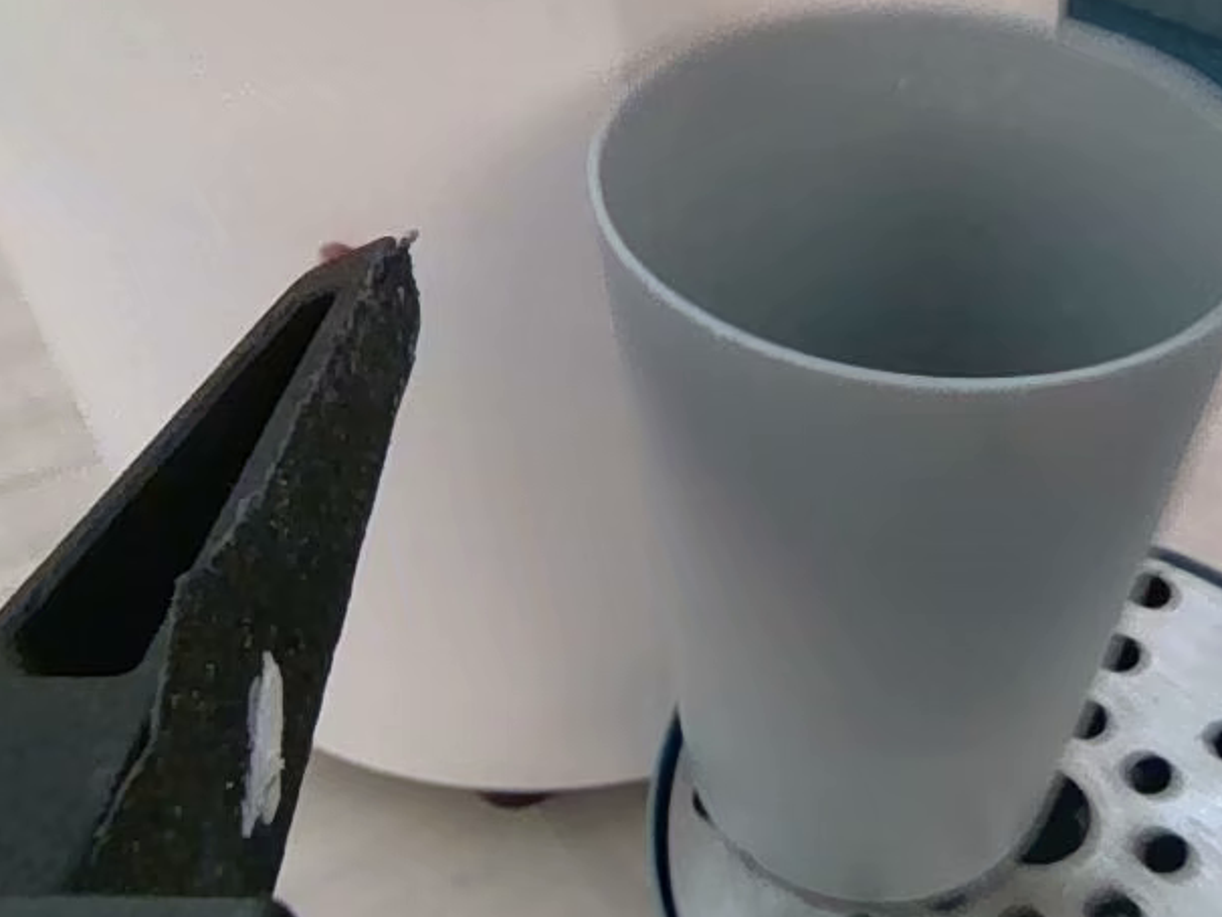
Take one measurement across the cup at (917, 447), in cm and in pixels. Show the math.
Physical size ≈ 6.7 cm
Edge pixels: (656, 490), (1204, 401)
Apparent size = √((1204 − 656)² + (490 − 401)²) = 555 px
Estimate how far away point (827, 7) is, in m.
0.181
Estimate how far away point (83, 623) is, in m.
0.089
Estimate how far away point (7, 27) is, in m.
0.180
